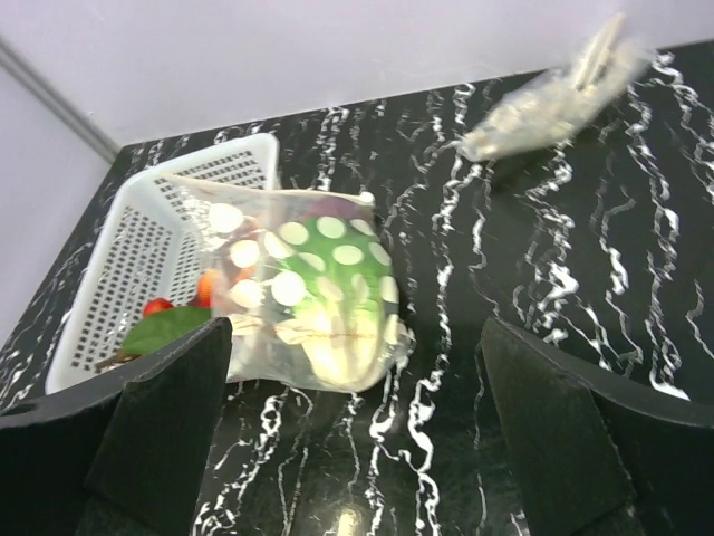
The lettuce seen at (x=335, y=323) or the pink-purple bulb seen at (x=329, y=207) — which is the hand nearer to?
lettuce
